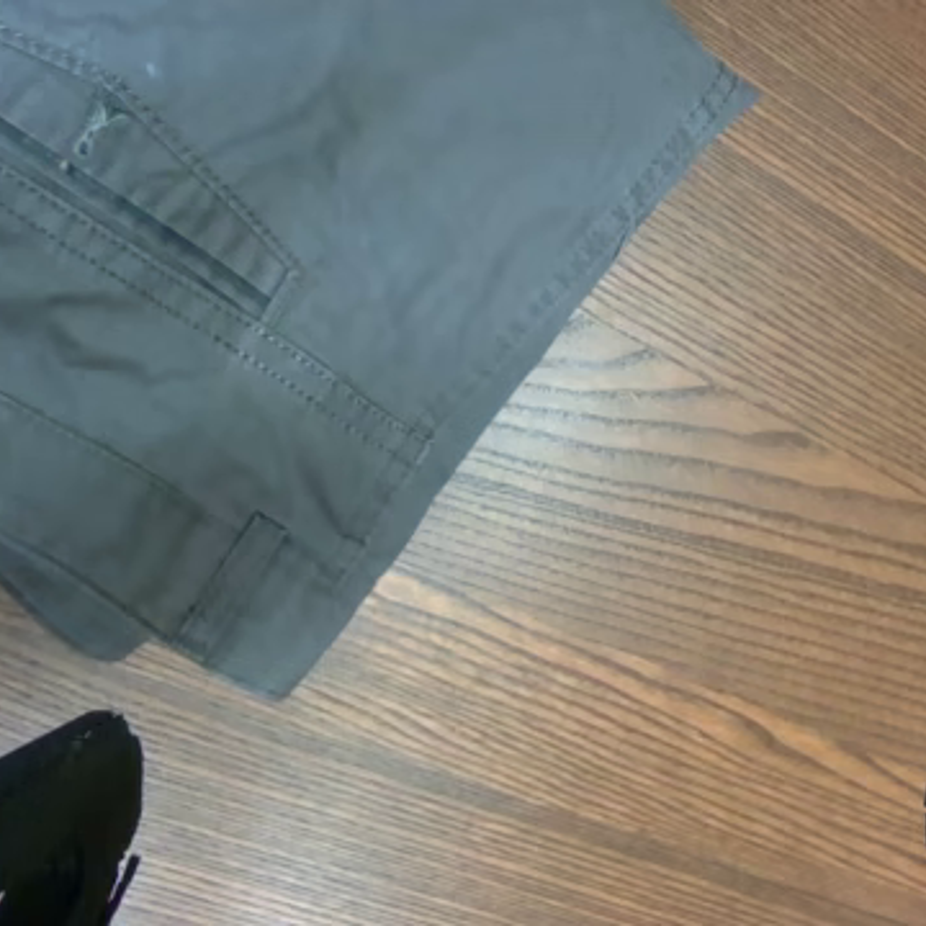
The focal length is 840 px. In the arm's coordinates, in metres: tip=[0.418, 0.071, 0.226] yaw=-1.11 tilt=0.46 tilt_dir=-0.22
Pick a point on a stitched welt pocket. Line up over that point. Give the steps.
Stitched welt pocket: at (50, 119)
Where the gripper would land: (370, 519)
Gap right in the picture ≈ -0.083 m
Gap up in the picture ≈ 0.110 m
Picture right, in the arm's axes = (cos(yaw), sin(yaw)) = (cos(-1.11), sin(-1.11)) = (0.445, -0.896)
Picture up, in the arm's axes = (-sin(yaw), cos(yaw)) = (0.896, 0.445)
Move = gap right × picture right + gap up × picture up = -0.083 × (0.445, -0.896) + 0.110 × (0.896, 0.445) = (0.062, 0.123) m
Goal = tip + move = (0.418, 0.071) + (0.062, 0.123) = (0.480, 0.194) m
Distance to move = √(0.062² + 0.123²) = 0.138 m
Already lined up (within 0.02 m)? 0.138 ≥ 0.02, so no
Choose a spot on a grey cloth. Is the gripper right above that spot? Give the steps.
Grey cloth: at (168, 255)
Where the gripper would land: (370, 519)
Gap right in the picture ≈ -0.056 m
Gap up in the picture ≈ 0.077 m
Picture right, in the arm's axes = (cos(yaw), sin(yaw)) = (cos(-1.11), sin(-1.11)) = (0.445, -0.896)
Picture up, in the arm's axes = (-sin(yaw), cos(yaw)) = (0.896, 0.445)
Move = gap right × picture right + gap up × picture up = -0.056 × (0.445, -0.896) + 0.077 × (0.896, 0.445) = (0.044, 0.084) m
Goal = tip + move = (0.418, 0.071) + (0.044, 0.084) = (0.462, 0.155) m
Distance to move = √(0.044² + 0.084²) = 0.095 m
Lined up (within 0.02 m)? 0.095 ≥ 0.02, so no
